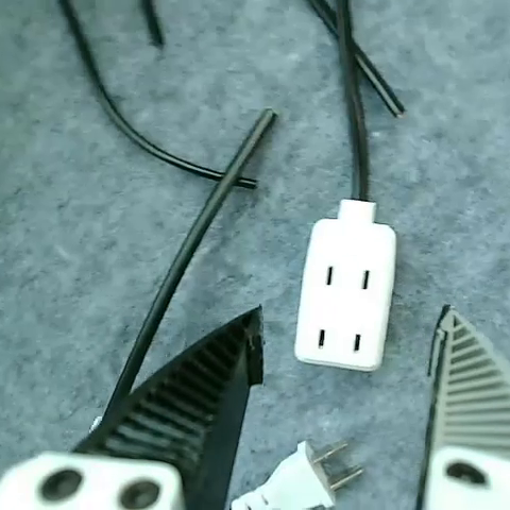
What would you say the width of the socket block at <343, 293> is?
0.030 m

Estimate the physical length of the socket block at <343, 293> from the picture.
0.057 m

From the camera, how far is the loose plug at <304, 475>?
0.180 m

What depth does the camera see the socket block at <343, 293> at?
0.160 m

